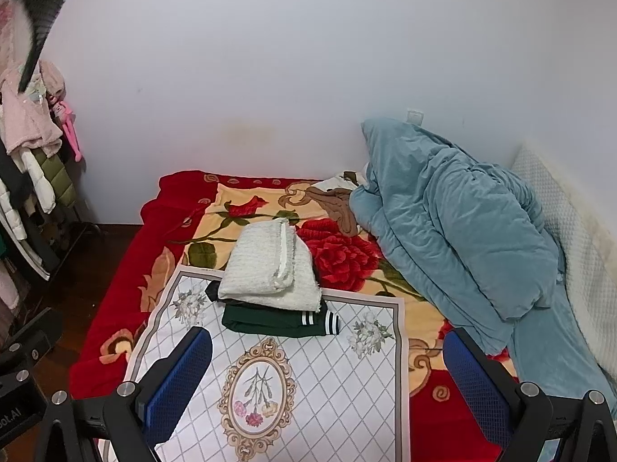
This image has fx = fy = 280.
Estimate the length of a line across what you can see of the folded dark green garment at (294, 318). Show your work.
Physical size ≈ 40.7 cm
Edges: (221, 319), (339, 318)
Size in the image = √((339 − 221)² + (319 − 318)²) = 118 px
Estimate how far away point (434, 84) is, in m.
1.24
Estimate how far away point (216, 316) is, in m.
0.90
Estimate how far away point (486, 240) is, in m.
0.88
